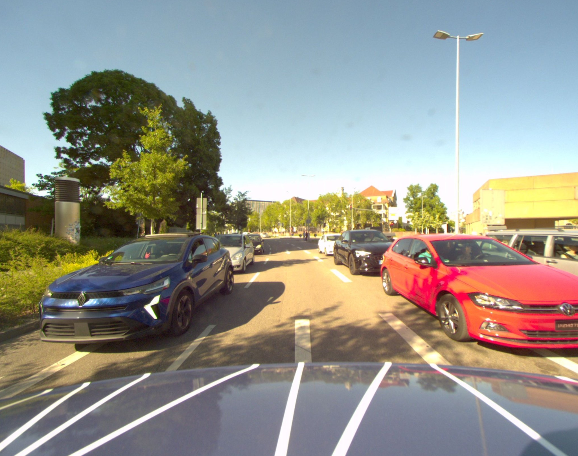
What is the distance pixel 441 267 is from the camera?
4.75 m

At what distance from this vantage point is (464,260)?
464 centimetres

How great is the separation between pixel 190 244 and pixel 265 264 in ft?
29.1

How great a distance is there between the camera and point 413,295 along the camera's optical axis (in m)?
4.40

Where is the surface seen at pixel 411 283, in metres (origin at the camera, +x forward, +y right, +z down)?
(4.41, 2.17, 0.99)

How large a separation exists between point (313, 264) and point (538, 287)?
1041cm

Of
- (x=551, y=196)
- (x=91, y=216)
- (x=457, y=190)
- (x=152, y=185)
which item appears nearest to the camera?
(x=152, y=185)

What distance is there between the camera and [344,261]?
10.0 meters

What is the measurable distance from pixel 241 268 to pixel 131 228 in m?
37.2

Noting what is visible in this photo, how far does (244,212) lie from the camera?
3316 centimetres

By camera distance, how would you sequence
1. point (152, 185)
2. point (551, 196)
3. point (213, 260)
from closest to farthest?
1. point (213, 260)
2. point (152, 185)
3. point (551, 196)

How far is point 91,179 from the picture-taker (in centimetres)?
3039

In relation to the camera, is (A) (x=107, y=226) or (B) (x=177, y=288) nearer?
(B) (x=177, y=288)

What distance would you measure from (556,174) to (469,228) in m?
19.8

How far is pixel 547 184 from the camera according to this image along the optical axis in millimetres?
26770

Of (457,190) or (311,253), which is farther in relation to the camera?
(311,253)

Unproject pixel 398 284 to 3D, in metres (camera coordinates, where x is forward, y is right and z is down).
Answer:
(5.02, 2.19, 1.14)

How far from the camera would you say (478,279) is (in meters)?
3.46

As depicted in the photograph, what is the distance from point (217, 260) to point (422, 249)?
439cm

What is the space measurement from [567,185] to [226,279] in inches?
1463

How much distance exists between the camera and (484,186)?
107 feet

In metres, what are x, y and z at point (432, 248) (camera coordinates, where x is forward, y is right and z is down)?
(4.42, 2.55, 0.37)

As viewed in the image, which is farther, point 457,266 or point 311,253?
point 311,253
